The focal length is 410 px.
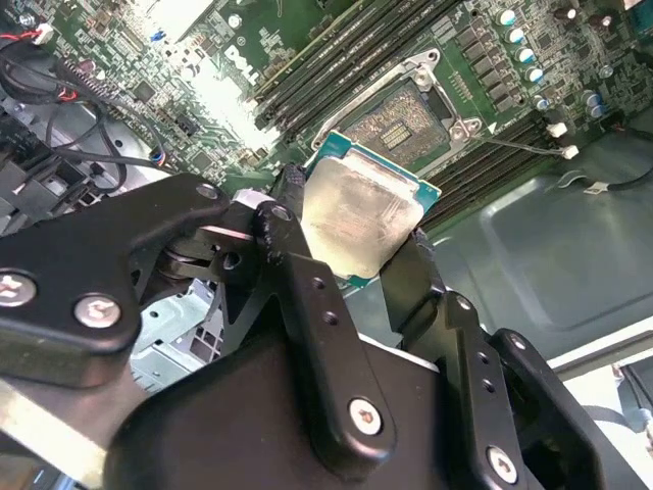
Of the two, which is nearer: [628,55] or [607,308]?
[607,308]

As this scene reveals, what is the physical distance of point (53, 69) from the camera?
25.9cm

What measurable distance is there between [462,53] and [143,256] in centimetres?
24.2

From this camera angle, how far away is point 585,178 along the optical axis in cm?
26.8

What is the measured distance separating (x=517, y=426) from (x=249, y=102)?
0.243 meters

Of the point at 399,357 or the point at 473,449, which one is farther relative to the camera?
the point at 399,357

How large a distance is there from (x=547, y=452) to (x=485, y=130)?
23.4 cm

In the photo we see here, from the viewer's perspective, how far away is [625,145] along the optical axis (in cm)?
26.1

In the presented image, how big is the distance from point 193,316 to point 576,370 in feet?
0.741

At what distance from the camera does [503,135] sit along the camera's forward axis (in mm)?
279

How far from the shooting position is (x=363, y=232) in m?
0.146

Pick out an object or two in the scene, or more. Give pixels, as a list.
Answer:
- thin wire lever [522, 148]

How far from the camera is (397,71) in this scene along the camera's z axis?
258 millimetres

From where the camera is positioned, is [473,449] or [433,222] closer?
[473,449]

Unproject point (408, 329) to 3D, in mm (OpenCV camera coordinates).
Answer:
(26, 27, 126)

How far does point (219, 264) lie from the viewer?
0.344 feet

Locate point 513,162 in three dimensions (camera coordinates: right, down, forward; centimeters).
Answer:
(13.6, -5.8, 29.0)

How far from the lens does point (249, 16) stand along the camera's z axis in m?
0.243
